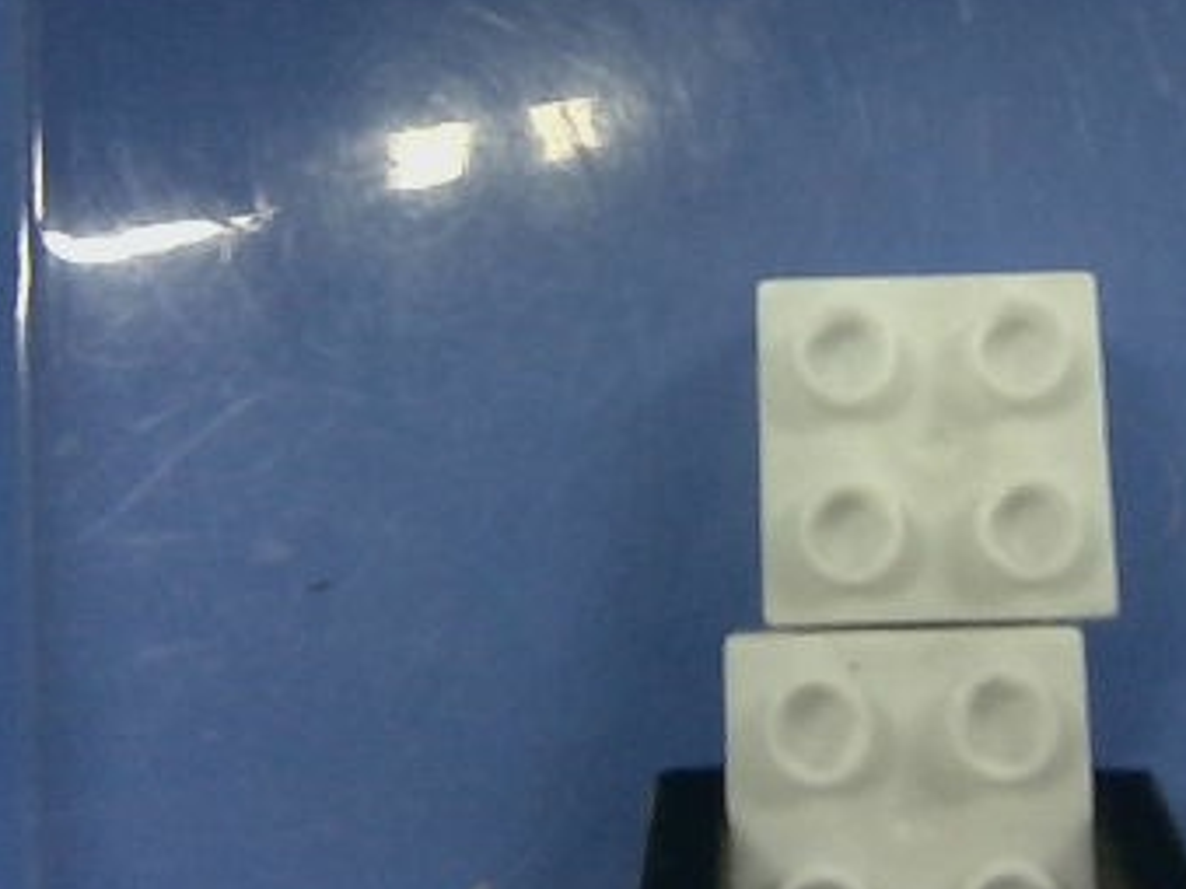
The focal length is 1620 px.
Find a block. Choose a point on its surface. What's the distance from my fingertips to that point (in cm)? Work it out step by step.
Where the fingertips would meet: at (907, 884), depth ~ 16.0 cm
Block: at (904, 778), depth ~ 14.1 cm
Forward = object depth - fingertip depth = 14.1 - 16.0 = -1.9 cm
Right of the fingertips ~ -0.2 cm
Down from the fingertips ~ -1.6 cm
Total distance = sqrt(forward**2 + right**2 + down**2) = sqrt((-1.9)**2 + (-0.2)**2 + (-1.6)**2) = 2.5 cm
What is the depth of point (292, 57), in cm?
17.9
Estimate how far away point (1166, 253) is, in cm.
17.3
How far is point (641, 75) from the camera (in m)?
0.179
